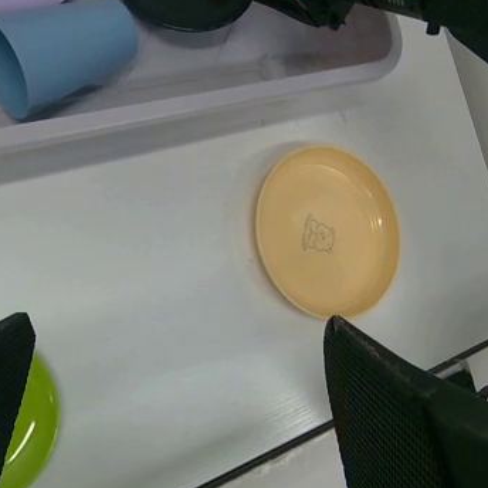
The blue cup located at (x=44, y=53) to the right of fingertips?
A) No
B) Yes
A)
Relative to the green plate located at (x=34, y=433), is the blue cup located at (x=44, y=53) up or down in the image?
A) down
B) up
B)
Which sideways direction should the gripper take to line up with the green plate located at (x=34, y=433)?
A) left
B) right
A)
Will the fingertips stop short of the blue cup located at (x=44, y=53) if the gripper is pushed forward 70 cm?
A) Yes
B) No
B)
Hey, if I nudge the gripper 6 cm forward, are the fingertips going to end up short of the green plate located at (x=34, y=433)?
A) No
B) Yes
B)
